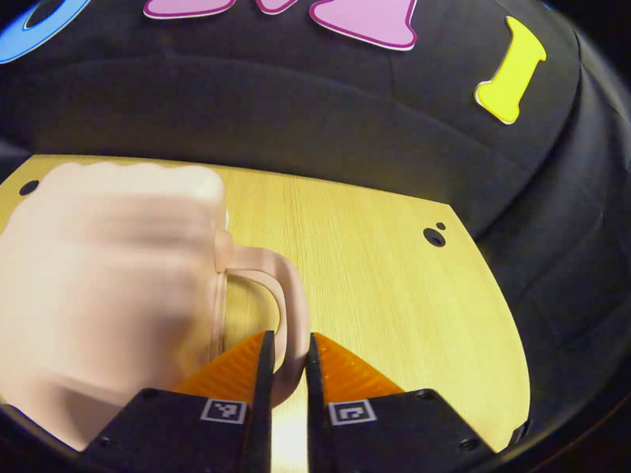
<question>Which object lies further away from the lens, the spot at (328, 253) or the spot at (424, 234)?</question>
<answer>the spot at (424, 234)</answer>
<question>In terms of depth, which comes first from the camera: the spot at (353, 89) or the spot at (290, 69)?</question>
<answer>the spot at (290, 69)</answer>
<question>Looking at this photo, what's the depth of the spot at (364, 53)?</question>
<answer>237 mm</answer>
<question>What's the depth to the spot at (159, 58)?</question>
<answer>190 mm</answer>
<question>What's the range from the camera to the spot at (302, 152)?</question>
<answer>395 mm</answer>
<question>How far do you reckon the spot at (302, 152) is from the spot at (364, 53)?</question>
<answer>210 mm</answer>
